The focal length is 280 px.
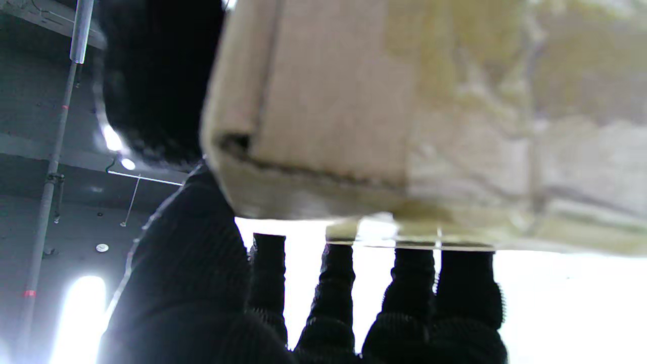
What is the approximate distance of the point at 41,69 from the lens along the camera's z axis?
9.535ft

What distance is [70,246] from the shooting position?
2.380 m

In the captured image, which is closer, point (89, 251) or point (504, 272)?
point (504, 272)

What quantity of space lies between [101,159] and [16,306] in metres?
1.359

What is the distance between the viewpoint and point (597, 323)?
1.426 ft

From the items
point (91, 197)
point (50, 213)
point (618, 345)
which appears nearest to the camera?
point (618, 345)

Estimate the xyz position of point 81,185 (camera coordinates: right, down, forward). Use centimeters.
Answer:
(-221.3, -7.1, 255.6)

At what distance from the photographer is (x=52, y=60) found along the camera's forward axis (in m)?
3.039

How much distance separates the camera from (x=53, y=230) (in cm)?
238.2

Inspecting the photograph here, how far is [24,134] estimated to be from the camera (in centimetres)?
241.6

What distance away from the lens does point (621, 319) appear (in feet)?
1.383

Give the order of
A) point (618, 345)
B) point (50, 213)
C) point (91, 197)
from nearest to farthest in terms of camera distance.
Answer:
point (618, 345)
point (50, 213)
point (91, 197)

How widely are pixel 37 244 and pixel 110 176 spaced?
804mm

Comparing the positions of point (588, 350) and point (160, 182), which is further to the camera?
point (160, 182)

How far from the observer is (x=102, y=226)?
8.675 ft

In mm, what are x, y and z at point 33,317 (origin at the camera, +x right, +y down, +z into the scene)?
(-2062, 899, 1953)

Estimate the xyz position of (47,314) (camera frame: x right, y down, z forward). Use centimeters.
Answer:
(-202.0, 90.4, 202.0)

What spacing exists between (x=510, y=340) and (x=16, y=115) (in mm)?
3828

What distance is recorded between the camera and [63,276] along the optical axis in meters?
2.222

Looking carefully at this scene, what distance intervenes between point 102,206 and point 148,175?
0.550 m

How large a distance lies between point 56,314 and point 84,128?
69.80 inches

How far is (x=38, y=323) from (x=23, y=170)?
1279mm

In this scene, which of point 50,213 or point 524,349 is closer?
point 524,349
